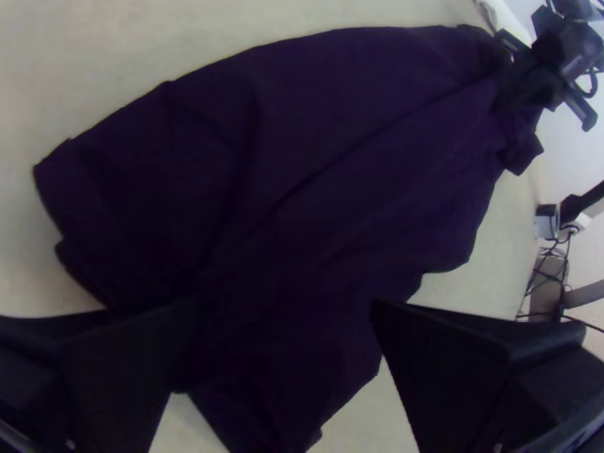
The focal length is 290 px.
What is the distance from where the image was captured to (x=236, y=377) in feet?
0.409

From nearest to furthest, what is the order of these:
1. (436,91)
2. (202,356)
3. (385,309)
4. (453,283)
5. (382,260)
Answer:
(385,309)
(202,356)
(382,260)
(436,91)
(453,283)

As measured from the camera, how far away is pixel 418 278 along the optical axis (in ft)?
0.568

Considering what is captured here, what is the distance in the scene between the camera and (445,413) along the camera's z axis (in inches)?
2.21

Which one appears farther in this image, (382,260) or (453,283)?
(453,283)

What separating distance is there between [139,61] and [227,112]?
0.177ft

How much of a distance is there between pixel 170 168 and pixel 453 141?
19.9 centimetres

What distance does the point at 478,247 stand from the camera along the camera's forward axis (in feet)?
0.947

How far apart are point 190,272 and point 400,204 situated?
0.377 feet

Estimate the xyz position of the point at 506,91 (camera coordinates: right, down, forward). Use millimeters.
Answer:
(249, -163, 257)

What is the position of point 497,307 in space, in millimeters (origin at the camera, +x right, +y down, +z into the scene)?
(292, 117, 348)

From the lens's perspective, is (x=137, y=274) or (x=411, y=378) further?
(x=137, y=274)

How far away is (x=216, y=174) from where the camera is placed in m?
0.115

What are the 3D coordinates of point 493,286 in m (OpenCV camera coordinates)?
(0.266, 0.080, 0.331)

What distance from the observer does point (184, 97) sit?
0.346 feet

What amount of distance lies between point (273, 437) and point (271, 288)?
3.73 inches

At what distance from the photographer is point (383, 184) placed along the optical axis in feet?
0.491

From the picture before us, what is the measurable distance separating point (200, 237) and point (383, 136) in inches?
4.51

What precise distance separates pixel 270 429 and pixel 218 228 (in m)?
0.116

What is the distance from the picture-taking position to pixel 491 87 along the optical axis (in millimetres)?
250

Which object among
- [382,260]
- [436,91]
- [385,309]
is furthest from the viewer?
[436,91]

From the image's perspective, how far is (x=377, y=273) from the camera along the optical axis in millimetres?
147

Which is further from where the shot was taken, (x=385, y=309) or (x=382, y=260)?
(x=382, y=260)
